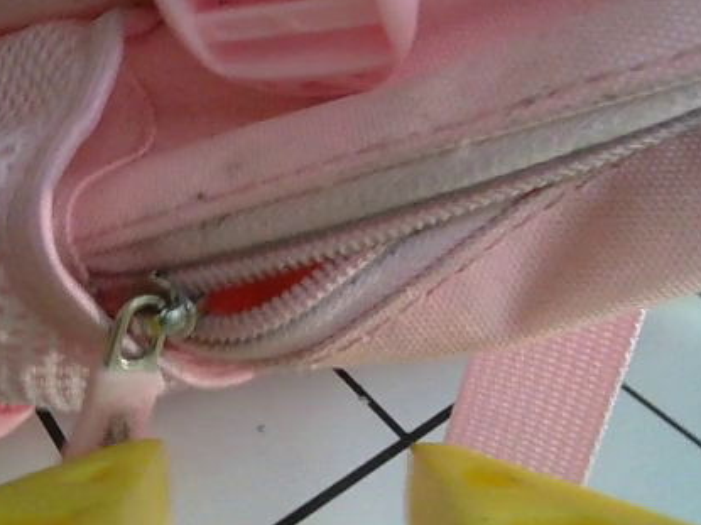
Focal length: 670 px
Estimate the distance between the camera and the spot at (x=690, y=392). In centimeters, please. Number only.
29.6
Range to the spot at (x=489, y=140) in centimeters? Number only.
8.2
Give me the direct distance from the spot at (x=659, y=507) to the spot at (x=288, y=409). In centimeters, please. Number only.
13.2
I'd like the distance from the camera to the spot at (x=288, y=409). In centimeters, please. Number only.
23.6
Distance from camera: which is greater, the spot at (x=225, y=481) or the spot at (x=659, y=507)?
spot at (x=659, y=507)
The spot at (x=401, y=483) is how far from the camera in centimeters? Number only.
22.5
